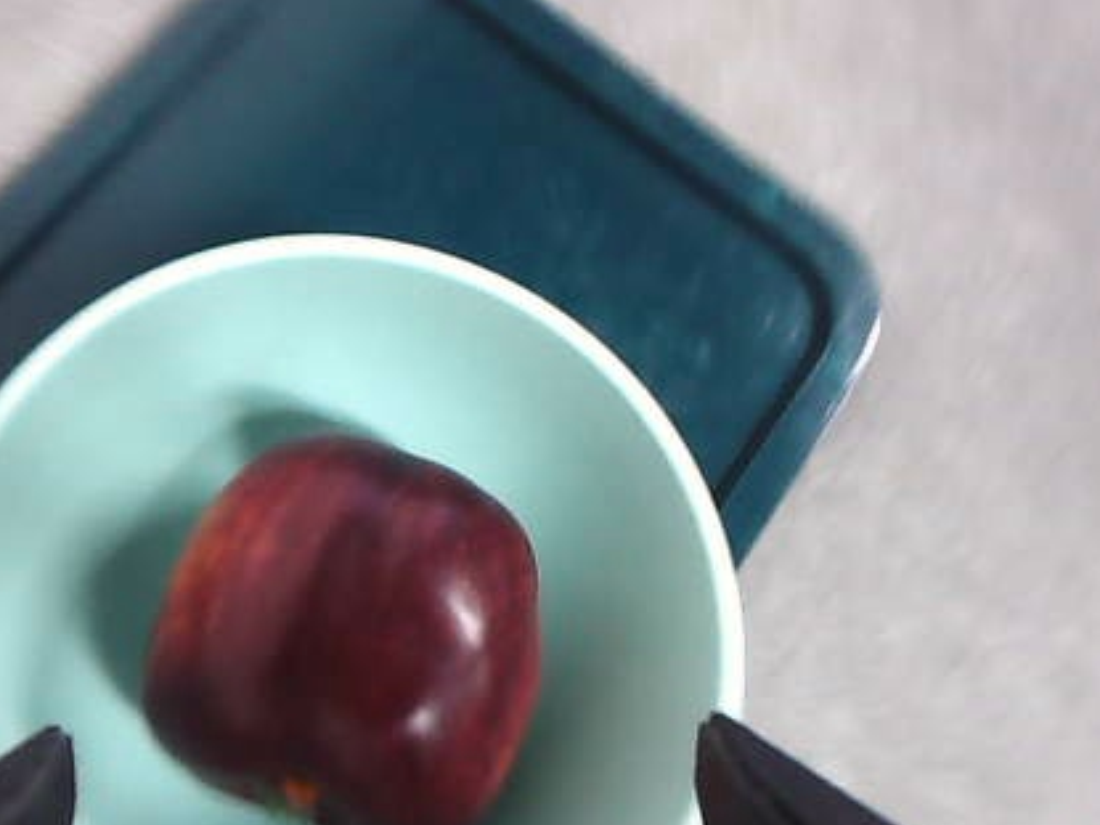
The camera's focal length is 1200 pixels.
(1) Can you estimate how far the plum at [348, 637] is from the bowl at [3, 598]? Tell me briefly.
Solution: My estimate is 5.6 cm.
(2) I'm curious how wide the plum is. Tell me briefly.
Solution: Probably around 6.4 cm.
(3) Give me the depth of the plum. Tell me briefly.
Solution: 18.6 cm, roughly.
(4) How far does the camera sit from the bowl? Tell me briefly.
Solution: It's 19.3 cm away.
